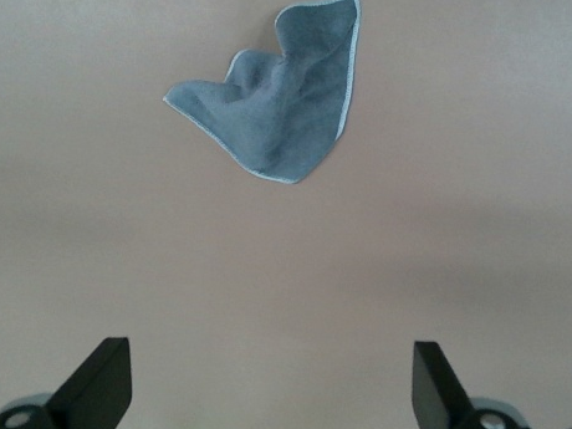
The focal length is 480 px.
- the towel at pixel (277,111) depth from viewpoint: 531 millimetres.
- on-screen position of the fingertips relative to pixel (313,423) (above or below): Above.
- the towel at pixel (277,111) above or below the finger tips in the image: Above.
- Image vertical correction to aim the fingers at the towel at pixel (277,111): Up.
